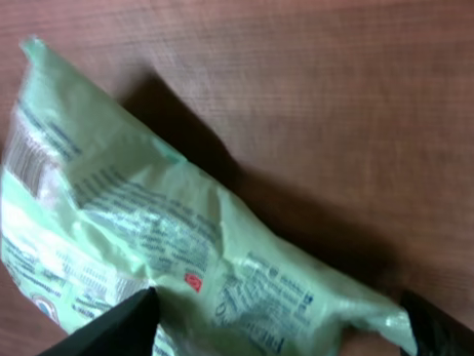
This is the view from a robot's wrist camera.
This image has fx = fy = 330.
Prompt: After rotating the frame by 180°, which direction from the pale green packet located at (x=122, y=222), right or left, would you look to find the barcode located at (x=27, y=158)?
Response: Right

Prompt: Counting objects from the left edge of the photo, would the barcode located at (x=27, y=158) be counted before the pale green packet located at (x=122, y=222)?
Response: Yes

Prompt: Counting pixel rows from the top of the image, which of the barcode located at (x=27, y=158) or the pale green packet located at (x=122, y=222) has the lower row index?
Response: The barcode

